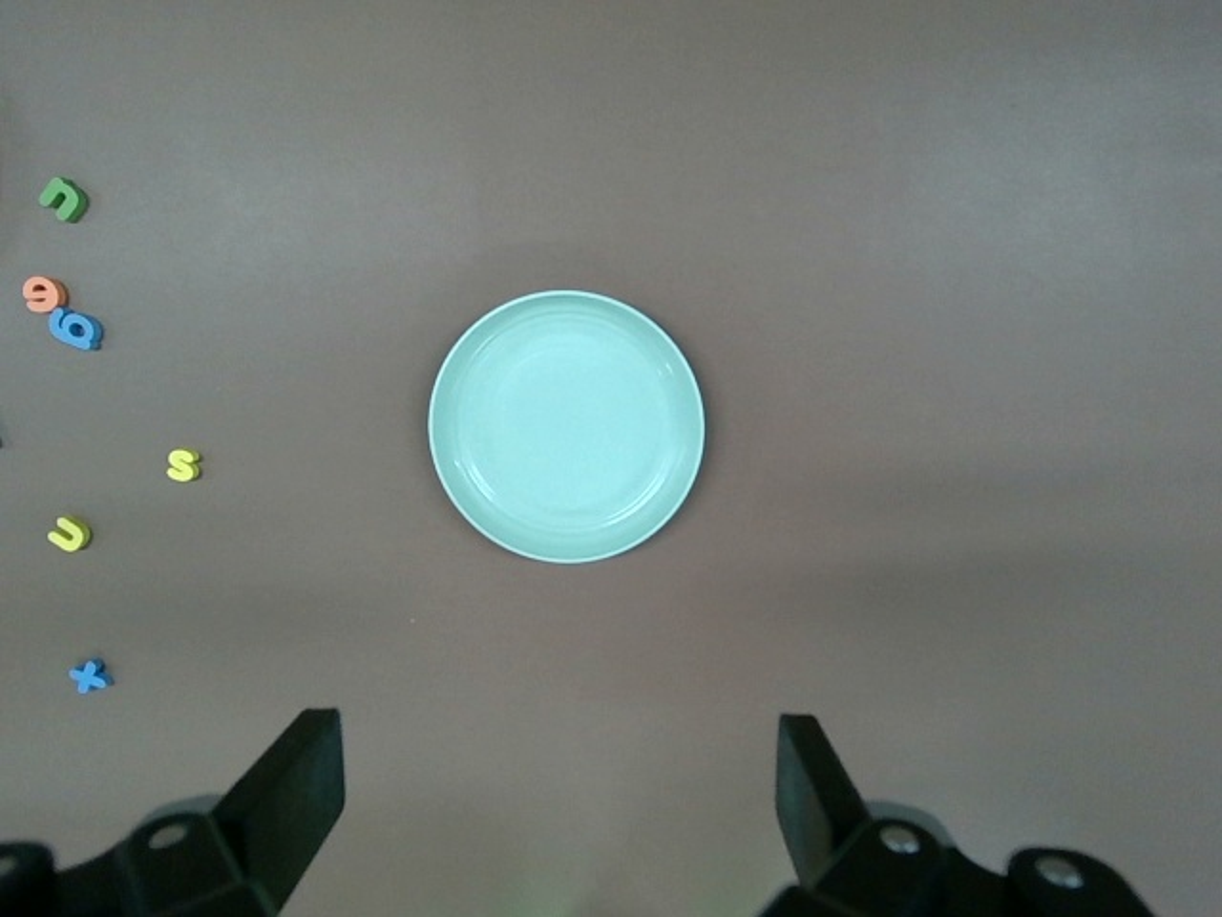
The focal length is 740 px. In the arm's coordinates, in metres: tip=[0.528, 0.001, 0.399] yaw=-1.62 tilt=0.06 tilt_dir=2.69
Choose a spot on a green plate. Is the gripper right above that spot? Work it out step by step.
Green plate: at (566, 425)
Where the gripper would land: (608, 450)
Offset right in the picture ≈ -0.032 m
Offset up in the picture ≈ 0.019 m
Picture right, in the arm's axes = (cos(yaw), sin(yaw)) = (cos(-1.62), sin(-1.62)) = (-0.049, -0.999)
Picture up, in the arm's axes = (-sin(yaw), cos(yaw)) = (0.999, -0.049)
Move = offset right × picture right + offset up × picture up = -0.032 × (-0.049, -0.999) + 0.019 × (0.999, -0.049) = (0.021, 0.031) m
Goal = tip + move = (0.528, 0.001) + (0.021, 0.031) = (0.549, 0.032) m
Distance to move = √(0.021² + 0.031²) = 0.037 m
Lined up (within 0.02 m)? 0.037 ≥ 0.02, so no
